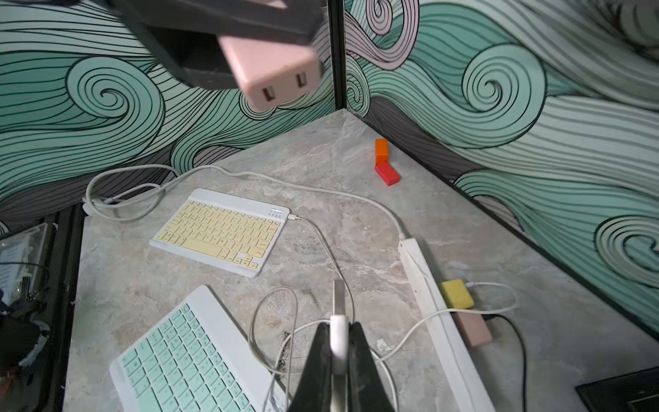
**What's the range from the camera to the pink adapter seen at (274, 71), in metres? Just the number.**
0.111

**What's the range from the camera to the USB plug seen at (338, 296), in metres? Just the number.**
0.104

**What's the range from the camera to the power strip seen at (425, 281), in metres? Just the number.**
0.343

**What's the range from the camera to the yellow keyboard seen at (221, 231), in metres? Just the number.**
0.474

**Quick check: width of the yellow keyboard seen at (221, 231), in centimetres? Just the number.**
15.8

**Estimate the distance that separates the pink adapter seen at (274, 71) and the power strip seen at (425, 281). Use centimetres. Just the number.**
32.8

